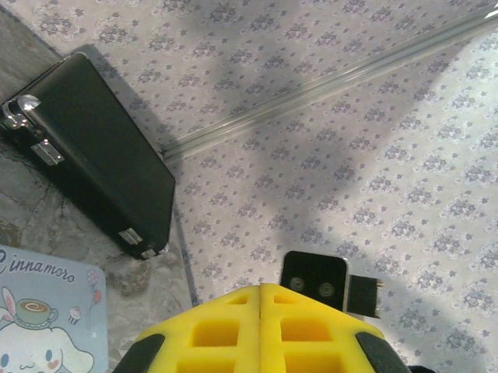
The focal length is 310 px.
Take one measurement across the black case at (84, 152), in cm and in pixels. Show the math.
Real size ~ 29.4 cm
Endpoints: (34, 82), (158, 253)
Apparent size = sqrt((158 - 34)**2 + (253 - 82)**2) = 211 px
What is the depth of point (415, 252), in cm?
65.8
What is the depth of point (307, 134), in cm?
81.4
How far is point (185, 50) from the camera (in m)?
0.62
